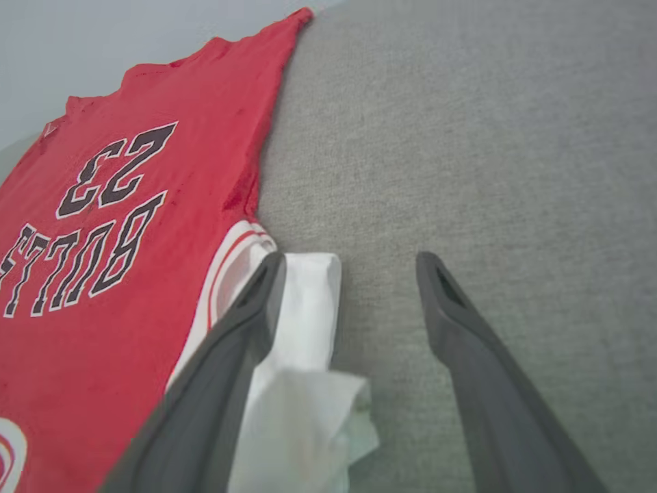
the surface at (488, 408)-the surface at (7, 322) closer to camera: The surface at (488, 408)
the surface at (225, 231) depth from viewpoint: 17.4 cm
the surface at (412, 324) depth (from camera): 12.8 cm
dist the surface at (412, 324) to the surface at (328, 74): 18.9 cm
